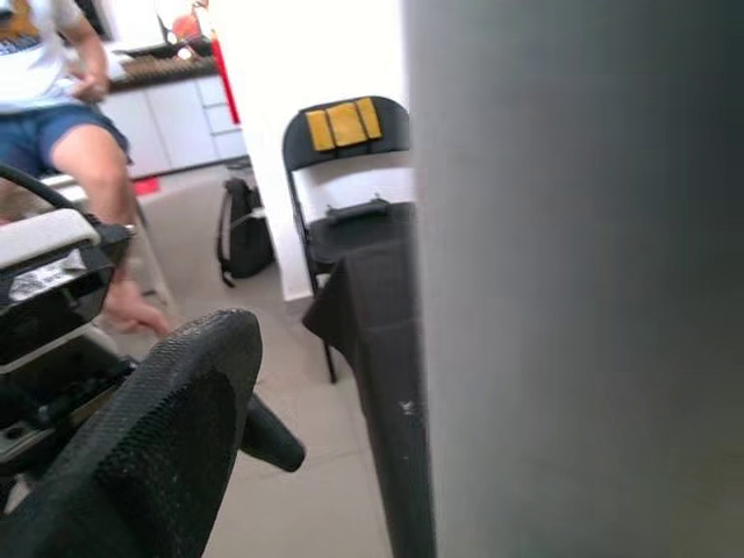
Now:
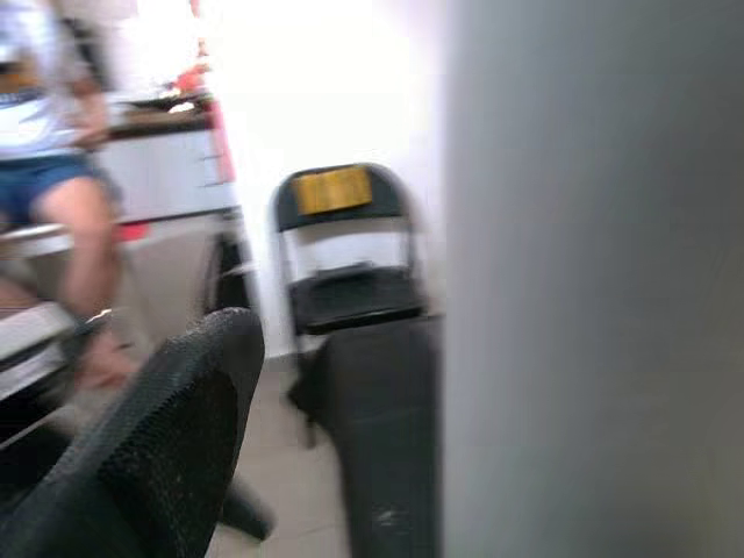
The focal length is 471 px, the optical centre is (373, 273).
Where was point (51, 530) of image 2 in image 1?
on the gripper
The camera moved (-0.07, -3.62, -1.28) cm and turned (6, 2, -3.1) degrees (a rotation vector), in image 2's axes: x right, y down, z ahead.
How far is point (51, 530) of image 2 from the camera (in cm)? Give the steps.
In image 1: it moves with the camera, so can't triangulate
Depth by eye ≈ 6.3 cm
